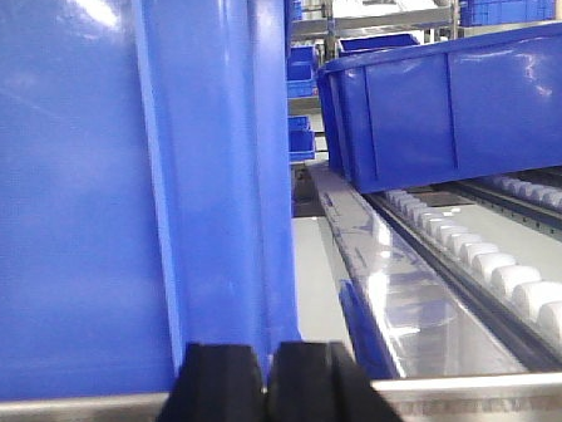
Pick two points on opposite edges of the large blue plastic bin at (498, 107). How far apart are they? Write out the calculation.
Physical size ≈ 16.0 cm
Opposite edges: (488, 35), (507, 171)
Size in the image = √((507 − 488)² + (171 − 35)²) = 137 px
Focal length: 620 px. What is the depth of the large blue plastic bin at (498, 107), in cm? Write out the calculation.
Distance from the camera = focal length × physical size / size in the image = 620 × 16.0 / 137 = 72.4 cm
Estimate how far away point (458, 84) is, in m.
0.730
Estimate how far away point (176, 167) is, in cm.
17.2
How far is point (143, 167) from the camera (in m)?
0.170
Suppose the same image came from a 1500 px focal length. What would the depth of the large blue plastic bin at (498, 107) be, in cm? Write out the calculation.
Distance from the camera = focal length × physical size / size in the image = 1500 × 16.0 / 137 = 175.2 cm
